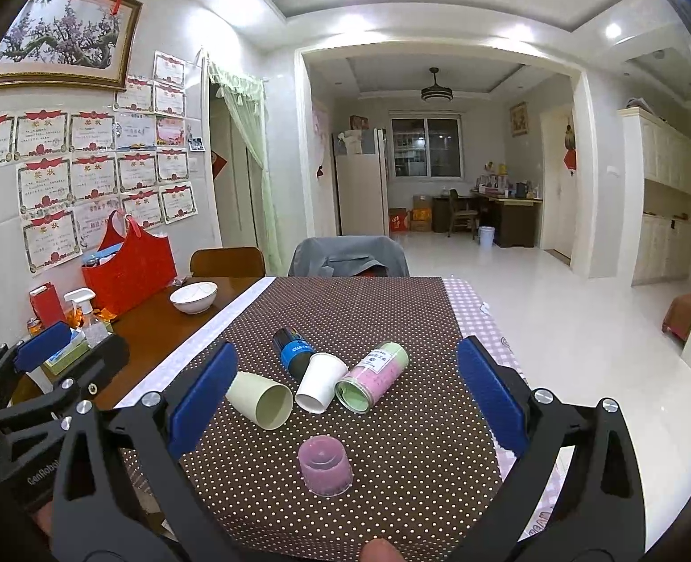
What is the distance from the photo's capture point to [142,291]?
34.67 inches

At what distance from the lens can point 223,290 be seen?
0.953 meters

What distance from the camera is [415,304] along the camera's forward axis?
746mm

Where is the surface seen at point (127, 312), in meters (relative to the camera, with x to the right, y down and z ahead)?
(-0.816, 0.132, 0.794)

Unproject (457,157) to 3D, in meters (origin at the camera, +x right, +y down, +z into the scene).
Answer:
(2.125, -2.323, 4.555)

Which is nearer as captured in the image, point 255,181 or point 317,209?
point 255,181

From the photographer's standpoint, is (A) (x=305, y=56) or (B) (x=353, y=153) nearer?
(A) (x=305, y=56)

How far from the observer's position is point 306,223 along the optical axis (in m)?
2.622

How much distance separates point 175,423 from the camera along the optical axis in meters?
0.064

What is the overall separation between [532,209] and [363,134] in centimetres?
276.6

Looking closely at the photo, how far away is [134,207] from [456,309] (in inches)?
54.99

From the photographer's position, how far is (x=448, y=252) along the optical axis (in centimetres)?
362.0

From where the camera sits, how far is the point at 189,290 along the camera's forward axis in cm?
84.8

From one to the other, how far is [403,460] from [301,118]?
2.680 metres

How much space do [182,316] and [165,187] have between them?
87.7 cm

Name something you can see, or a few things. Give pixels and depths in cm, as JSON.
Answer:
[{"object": "pink cup", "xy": [326, 465], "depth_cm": 25.9}]

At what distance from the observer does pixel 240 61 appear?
1668 millimetres

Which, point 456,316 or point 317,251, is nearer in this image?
point 456,316
